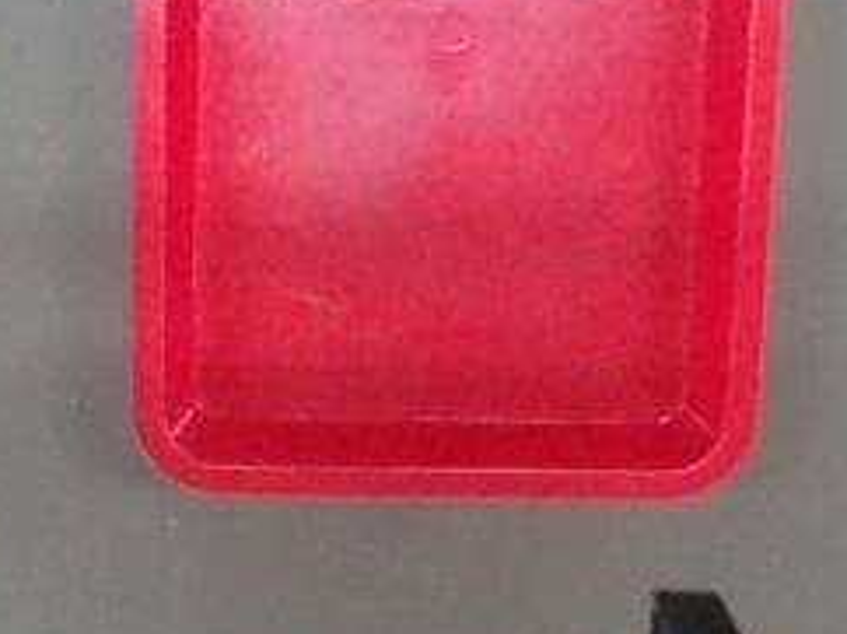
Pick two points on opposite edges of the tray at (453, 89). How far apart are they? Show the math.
Actual size: about 26.7 cm
Edge pixels: (130, 83), (777, 104)
Size in the image = sqrt((777 - 130)^2 + (104 - 83)^2) = 647 px
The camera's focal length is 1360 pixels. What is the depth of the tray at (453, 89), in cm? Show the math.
Distance = focal length * actual size / size in the image = 1360 * 26.7 / 647 = 56.1 cm
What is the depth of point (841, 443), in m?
0.604
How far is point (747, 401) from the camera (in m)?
0.573
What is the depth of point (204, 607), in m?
0.606
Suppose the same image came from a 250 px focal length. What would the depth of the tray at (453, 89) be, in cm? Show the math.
Distance = focal length * actual size / size in the image = 250 * 26.7 / 647 = 10.3 cm
